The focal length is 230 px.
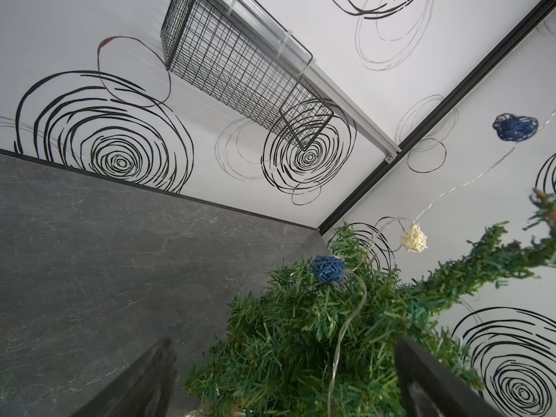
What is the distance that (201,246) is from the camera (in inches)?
21.67

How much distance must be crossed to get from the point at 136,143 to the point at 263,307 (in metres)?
0.469

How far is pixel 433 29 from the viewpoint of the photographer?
576 millimetres

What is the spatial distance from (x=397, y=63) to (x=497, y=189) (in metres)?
0.431

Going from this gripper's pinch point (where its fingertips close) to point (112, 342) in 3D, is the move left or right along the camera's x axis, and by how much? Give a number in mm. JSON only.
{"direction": "left", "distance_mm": 239}

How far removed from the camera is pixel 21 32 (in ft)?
1.214

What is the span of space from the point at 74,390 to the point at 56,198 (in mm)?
301

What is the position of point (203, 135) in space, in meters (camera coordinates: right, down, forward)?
(-0.183, -0.167, 0.580)

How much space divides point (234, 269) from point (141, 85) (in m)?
0.411

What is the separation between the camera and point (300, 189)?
0.834 metres

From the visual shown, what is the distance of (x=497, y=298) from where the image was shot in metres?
0.595

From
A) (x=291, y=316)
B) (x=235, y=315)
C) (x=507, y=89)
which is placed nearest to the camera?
(x=291, y=316)

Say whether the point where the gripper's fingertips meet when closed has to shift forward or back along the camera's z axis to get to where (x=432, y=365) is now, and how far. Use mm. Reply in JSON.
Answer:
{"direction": "back", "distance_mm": 23}

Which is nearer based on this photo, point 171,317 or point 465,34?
point 171,317

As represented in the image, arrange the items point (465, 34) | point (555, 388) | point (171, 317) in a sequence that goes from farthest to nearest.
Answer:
point (465, 34) > point (555, 388) > point (171, 317)

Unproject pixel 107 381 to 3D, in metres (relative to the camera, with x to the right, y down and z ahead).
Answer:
(-0.222, 0.211, 0.308)

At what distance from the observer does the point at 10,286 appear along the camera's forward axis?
12.31 inches

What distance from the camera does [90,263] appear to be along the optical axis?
1.267ft

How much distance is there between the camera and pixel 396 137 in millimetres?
811

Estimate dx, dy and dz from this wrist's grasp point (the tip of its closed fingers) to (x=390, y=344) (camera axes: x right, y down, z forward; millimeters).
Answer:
(80, 42, 73)

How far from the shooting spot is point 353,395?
151 millimetres

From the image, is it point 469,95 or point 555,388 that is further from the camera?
point 469,95

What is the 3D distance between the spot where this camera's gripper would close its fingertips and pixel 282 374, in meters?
0.130

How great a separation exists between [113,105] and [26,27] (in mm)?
137

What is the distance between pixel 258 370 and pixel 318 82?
544 millimetres

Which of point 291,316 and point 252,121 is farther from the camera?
point 252,121

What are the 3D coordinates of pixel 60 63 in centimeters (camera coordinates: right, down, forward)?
(-36.8, -23.1, 40.8)
